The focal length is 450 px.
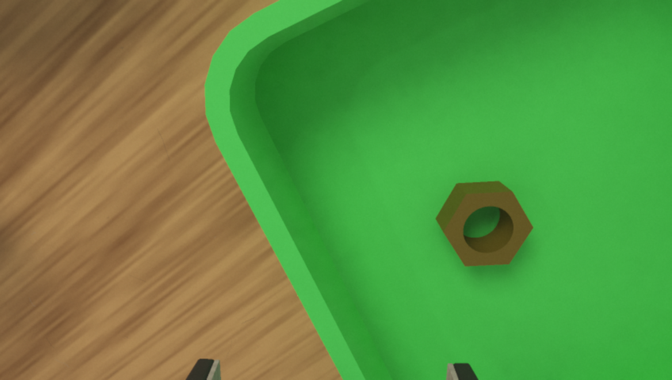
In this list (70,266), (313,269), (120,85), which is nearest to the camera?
(313,269)

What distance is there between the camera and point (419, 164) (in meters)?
0.198

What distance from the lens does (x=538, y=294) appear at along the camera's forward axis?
0.214m

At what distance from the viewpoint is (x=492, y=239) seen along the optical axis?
0.656 feet

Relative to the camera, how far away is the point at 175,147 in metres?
0.200

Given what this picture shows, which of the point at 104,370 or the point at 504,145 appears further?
the point at 104,370

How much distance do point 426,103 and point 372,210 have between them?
0.171ft

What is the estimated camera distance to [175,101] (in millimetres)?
195

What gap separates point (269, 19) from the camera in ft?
0.460

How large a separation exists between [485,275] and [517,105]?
0.079m

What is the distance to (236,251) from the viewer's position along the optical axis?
0.701 ft

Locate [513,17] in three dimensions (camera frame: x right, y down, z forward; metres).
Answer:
(0.070, -0.069, 0.181)

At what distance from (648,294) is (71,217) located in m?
0.271

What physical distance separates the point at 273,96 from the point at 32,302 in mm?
158

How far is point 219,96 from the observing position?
14.7cm

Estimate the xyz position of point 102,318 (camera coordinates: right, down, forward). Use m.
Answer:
(-0.115, 0.064, 0.225)

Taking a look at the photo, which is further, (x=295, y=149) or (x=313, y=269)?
(x=295, y=149)
